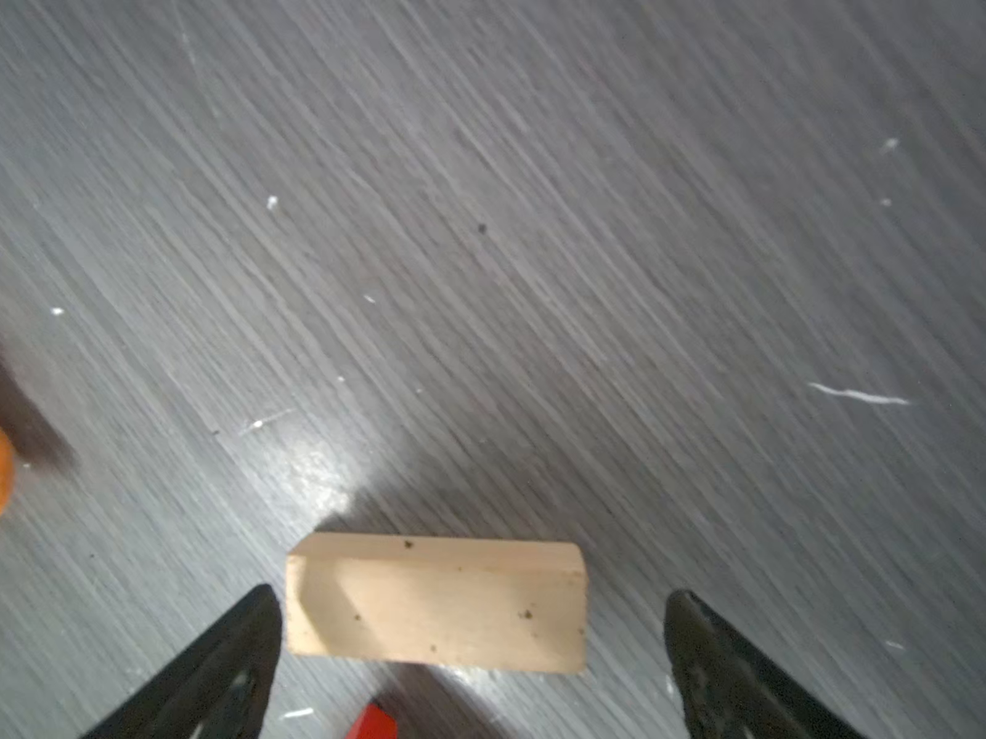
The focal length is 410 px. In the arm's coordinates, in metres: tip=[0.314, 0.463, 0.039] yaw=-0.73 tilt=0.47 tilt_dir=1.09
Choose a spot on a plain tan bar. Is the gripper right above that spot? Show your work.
Plain tan bar: at (438, 604)
Going straight down, the gripper lands at: (474, 595)
Gap right in the picture ≈ -0.009 m
Gap up in the picture ≈ -0.003 m
Picture right, in the arm's axes = (cos(yaw), sin(yaw)) = (cos(-0.73), sin(-0.73)) = (0.745, -0.667)
Picture up, in the arm's axes = (-sin(yaw), cos(yaw)) = (0.667, 0.745)
Move = gap right × picture right + gap up × picture up = -0.009 × (0.745, -0.667) + (-0.003) × (0.667, 0.745) = (-0.009, 0.004) m
Target = tip + move = (0.314, 0.463) + (-0.009, 0.004) = (0.305, 0.467) m
Length of the move = √((-0.009)² + 0.004²) = 0.010 m
Lined up (within 0.02 m)? 0.010 < 0.02, so yes
